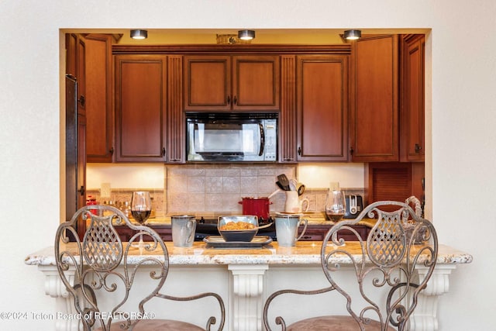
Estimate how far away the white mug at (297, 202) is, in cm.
429.7
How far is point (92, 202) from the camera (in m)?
4.250
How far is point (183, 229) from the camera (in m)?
2.215
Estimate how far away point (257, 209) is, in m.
4.281
